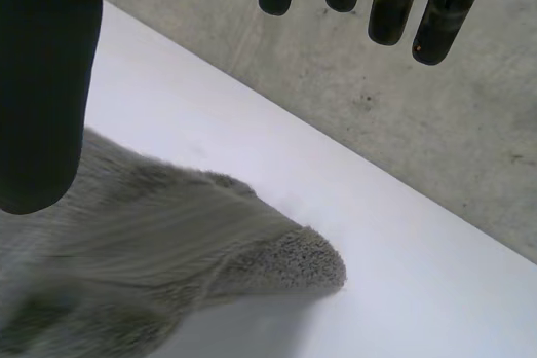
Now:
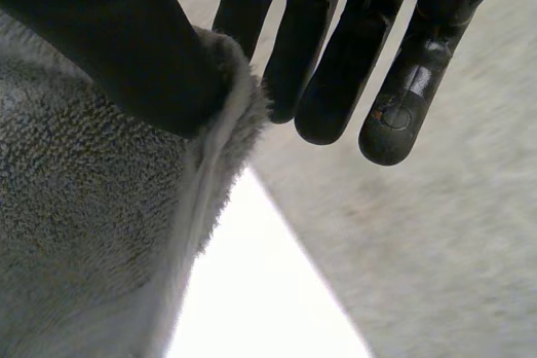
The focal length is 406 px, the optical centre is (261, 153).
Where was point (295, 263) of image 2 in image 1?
[479, 244]
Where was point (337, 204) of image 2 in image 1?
[492, 156]
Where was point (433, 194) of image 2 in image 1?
out of view
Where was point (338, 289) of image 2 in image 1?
out of view
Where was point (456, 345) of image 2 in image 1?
out of view
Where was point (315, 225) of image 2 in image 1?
[476, 192]
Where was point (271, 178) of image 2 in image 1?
[398, 161]
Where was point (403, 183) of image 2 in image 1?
out of view
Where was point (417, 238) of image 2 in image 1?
out of view
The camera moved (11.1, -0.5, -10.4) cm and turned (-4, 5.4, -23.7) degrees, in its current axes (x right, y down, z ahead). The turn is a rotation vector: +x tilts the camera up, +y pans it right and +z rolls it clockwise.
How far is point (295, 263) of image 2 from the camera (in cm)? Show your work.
Match in image 1: (479, 244)
Lens distortion: small
Without the rotation = (479, 244) rotated by (4, -5.4, 23.7) degrees = (384, 280)
Shift in x = 384 - 295 = 89 px
Pixels from centre = 384 - 261 = 123 px
Depth = (focal length * move right - pixels from centre * move ahead) / shift = (406 * 11.1 - 123 * (-10.4)) / 89 = (4506.6 - (-1279.2)) / 89 = 5785.8 / 89 = 65.0 cm
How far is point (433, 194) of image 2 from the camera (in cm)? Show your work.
Match in image 1: out of view, so can't triangulate
Depth ≈ 59.6 cm
